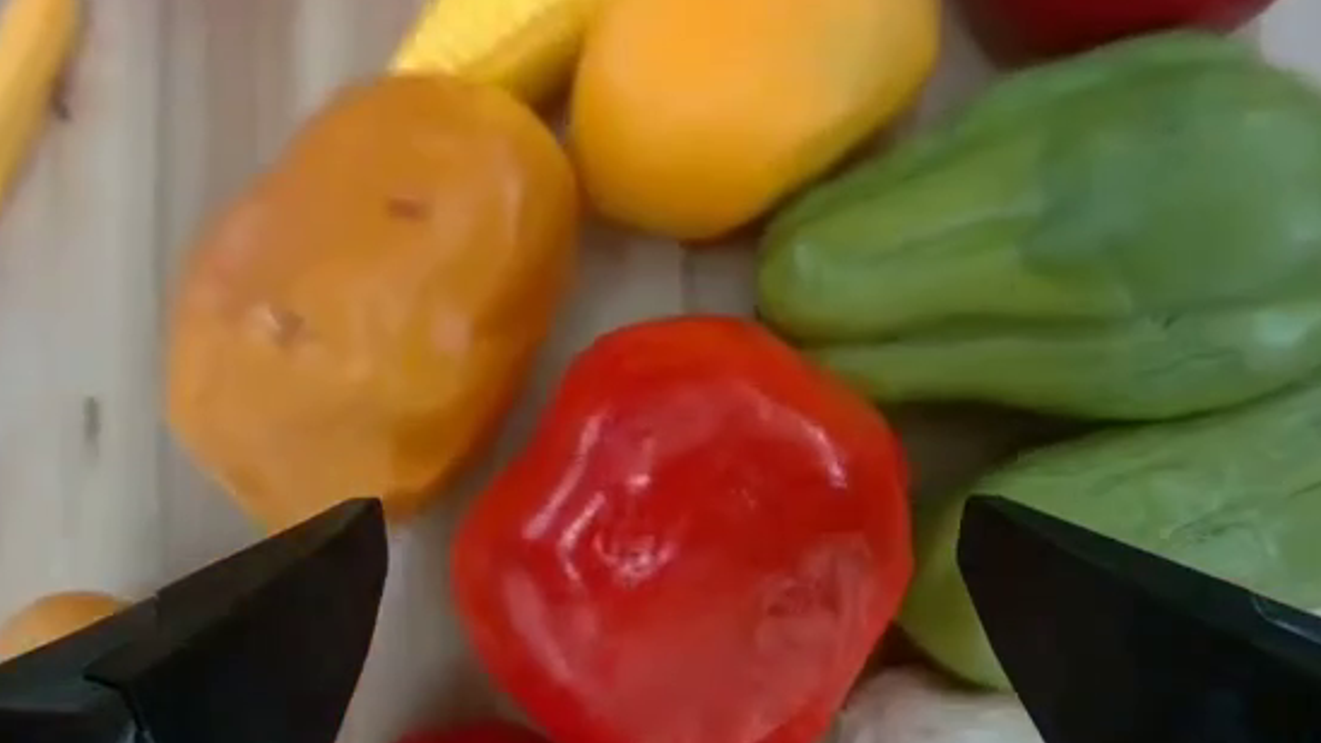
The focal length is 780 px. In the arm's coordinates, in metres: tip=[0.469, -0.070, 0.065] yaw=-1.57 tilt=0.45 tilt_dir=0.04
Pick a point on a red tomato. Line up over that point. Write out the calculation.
Red tomato: pixel (679, 539)
Where the gripper would land: (671, 535)
Error right in the picture ≈ 0.002 m
Error up in the picture ≈ -0.001 m
Picture right, in the arm's axes = (cos(yaw), sin(yaw)) = (cos(-1.57), sin(-1.57)) = (0.001, -1.000)
Picture up, in the arm's axes = (-sin(yaw), cos(yaw)) = (1.000, 0.001)
Move = error right * picture right + error up * picture up = 0.002 * (0.001, -1.000) + (-0.001) * (1.000, 0.001) = (-0.001, -0.002) m
Target = tip + move = (0.469, -0.070) + (-0.001, -0.002) = (0.468, -0.072) m
Distance to move = sqrt((-0.001)^2 + (-0.002)^2) = 0.002 m
Already lined up (within 0.02 m)? 0.002 < 0.02, so yes
